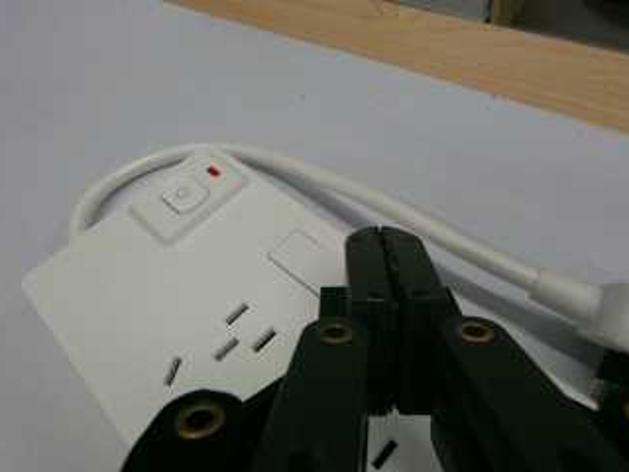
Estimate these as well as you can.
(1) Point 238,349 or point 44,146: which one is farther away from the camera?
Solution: point 44,146
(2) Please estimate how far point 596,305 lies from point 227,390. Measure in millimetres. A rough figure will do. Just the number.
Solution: 102
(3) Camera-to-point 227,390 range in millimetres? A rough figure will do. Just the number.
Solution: 115
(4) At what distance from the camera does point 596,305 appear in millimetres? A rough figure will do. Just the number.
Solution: 110
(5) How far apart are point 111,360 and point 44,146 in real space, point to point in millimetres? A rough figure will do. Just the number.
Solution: 164
